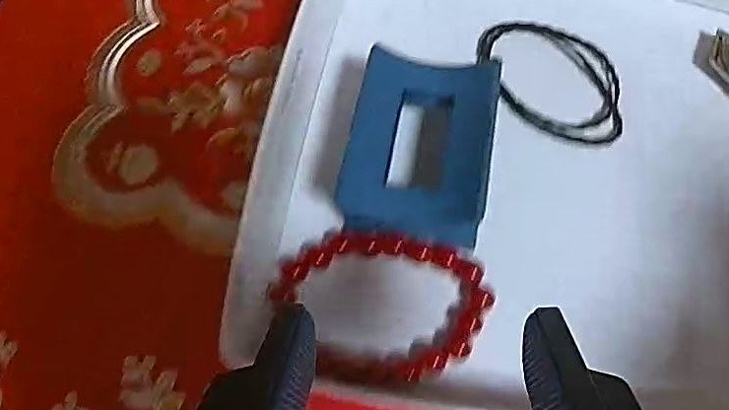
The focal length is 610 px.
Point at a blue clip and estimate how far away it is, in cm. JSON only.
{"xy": [442, 209], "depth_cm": 19.0}
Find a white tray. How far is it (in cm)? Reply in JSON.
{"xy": [710, 258], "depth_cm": 21.8}
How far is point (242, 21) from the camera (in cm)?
25.1
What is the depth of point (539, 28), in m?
0.255
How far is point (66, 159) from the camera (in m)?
0.217
